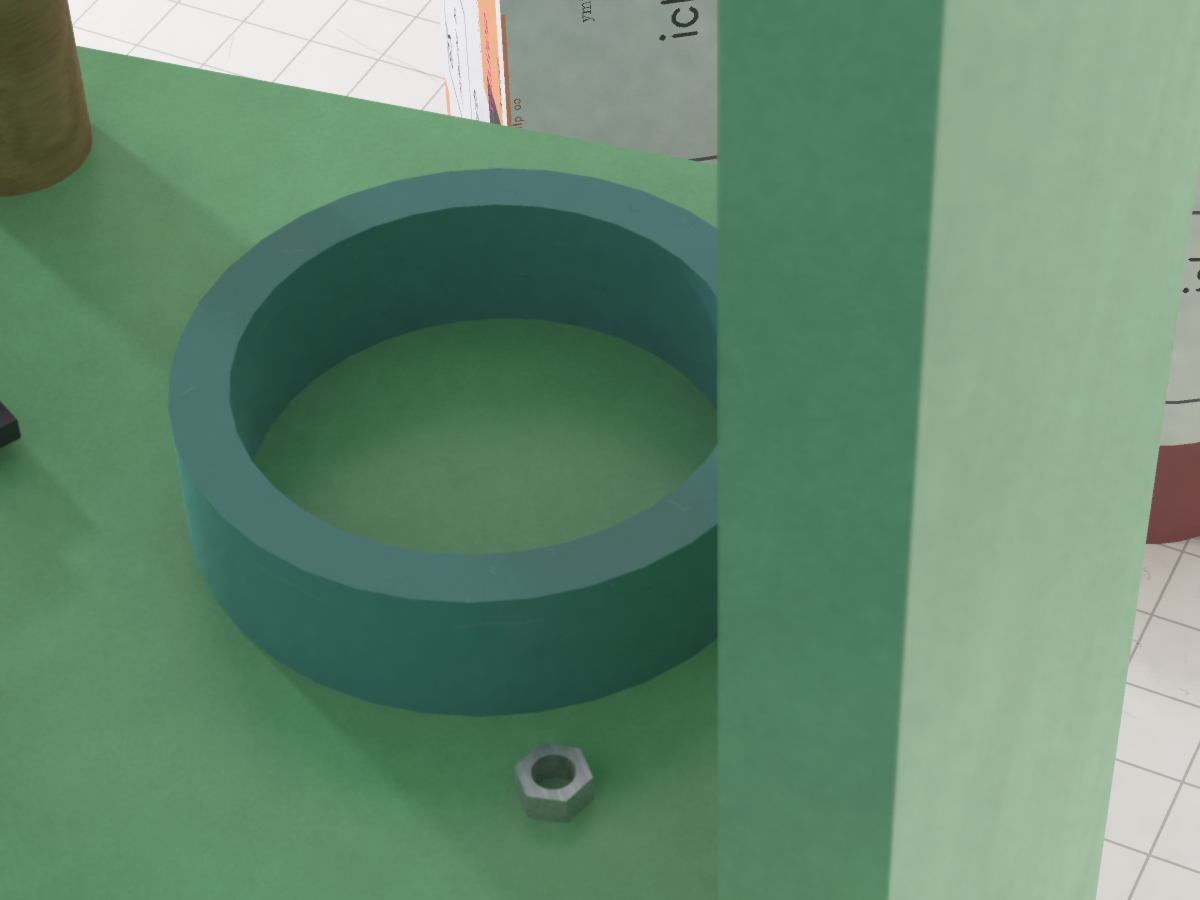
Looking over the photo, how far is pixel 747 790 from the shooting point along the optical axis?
297 mm

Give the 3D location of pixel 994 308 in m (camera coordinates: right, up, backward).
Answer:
(0.037, 0.013, -0.287)

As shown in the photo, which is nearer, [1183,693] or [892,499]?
[892,499]

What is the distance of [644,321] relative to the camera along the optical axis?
48.6 cm

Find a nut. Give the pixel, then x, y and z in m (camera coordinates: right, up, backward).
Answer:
(554,767), at (-0.006, -0.044, -0.426)

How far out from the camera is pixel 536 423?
0.479m

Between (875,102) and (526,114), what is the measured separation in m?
0.599

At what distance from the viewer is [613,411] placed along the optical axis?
1.577ft

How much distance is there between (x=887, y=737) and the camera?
285mm

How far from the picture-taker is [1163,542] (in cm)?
88.4

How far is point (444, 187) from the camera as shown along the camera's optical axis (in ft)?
1.587

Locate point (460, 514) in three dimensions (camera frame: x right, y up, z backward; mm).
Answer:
(-21, -10, -465)

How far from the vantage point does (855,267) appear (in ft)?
0.808

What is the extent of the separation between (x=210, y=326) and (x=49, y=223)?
2.70 inches

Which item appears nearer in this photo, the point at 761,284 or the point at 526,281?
the point at 761,284

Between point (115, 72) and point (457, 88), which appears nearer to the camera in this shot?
point (115, 72)

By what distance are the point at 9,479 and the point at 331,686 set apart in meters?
0.069

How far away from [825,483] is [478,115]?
65.2 cm
